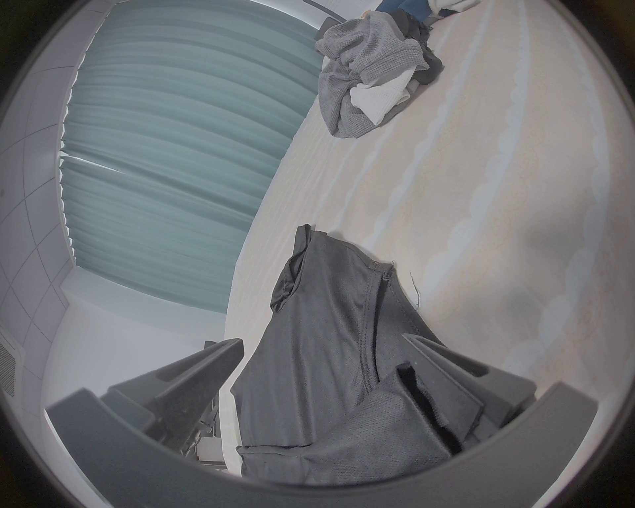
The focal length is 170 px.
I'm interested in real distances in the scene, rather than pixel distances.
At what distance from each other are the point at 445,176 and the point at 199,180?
1672mm

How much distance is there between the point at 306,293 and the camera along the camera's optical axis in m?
0.23

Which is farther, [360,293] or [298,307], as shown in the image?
[298,307]

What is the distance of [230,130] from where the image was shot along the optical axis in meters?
1.07

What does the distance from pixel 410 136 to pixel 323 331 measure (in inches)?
9.50

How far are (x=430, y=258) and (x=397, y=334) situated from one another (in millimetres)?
61

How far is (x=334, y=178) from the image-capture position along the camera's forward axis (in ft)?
0.92

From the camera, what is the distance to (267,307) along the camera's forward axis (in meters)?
0.38

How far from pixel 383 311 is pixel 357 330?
0.100ft

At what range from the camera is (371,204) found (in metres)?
0.18

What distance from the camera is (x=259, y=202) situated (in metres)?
1.50

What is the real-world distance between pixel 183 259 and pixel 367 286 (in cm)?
214.3

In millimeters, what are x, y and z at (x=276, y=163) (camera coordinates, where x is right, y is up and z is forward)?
(-342, 766, 1330)

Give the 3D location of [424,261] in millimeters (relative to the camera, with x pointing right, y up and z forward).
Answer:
(81, -5, 116)

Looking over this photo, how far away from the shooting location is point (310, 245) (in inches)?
8.95

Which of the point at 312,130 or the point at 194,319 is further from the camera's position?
the point at 194,319

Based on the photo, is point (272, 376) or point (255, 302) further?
point (255, 302)

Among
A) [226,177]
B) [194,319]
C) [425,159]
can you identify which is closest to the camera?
[425,159]

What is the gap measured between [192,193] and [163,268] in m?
1.04

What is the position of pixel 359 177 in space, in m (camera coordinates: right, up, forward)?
(0.058, 0.104, 0.219)

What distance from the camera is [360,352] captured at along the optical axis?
13.0cm

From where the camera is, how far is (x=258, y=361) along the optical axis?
0.32 m

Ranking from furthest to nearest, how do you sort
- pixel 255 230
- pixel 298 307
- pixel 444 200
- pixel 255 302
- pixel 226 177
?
1. pixel 226 177
2. pixel 255 230
3. pixel 255 302
4. pixel 298 307
5. pixel 444 200
